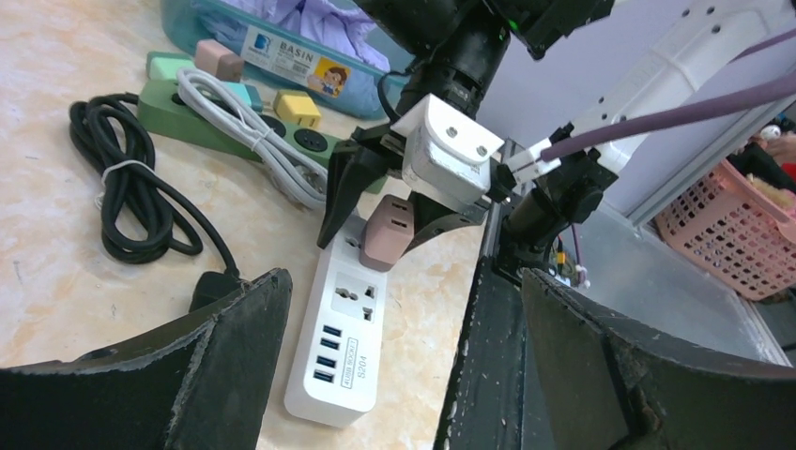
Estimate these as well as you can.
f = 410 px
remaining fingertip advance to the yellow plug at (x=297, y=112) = 12.4 in
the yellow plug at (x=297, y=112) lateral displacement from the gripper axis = Left by 4.9 in
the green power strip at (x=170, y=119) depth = 14.3 in
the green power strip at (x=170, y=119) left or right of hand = Left
